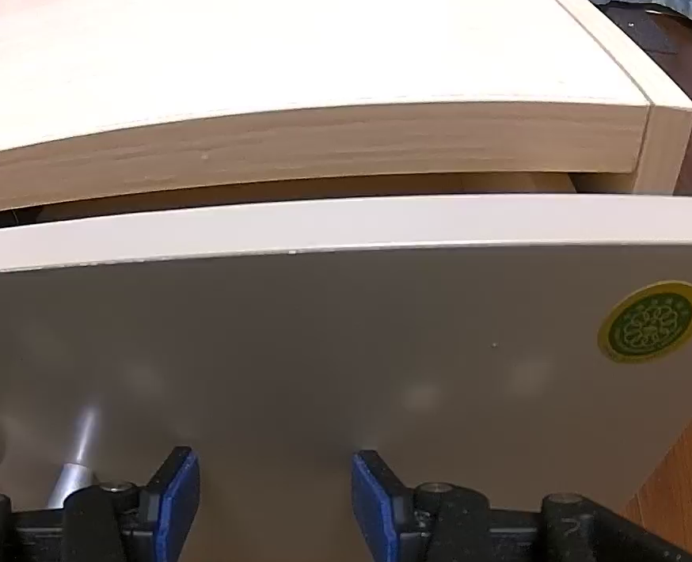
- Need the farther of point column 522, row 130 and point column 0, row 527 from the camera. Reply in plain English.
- Point column 522, row 130 is the more distant one.
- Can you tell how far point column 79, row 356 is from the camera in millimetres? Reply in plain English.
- Around 118 mm.
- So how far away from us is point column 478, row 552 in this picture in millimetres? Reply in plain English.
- Somewhere near 73 mm.
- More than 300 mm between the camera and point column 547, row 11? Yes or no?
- No.
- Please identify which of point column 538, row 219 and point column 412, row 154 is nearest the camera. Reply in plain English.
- Closer: point column 538, row 219
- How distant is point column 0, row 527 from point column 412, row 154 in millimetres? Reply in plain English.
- roughly 134 mm
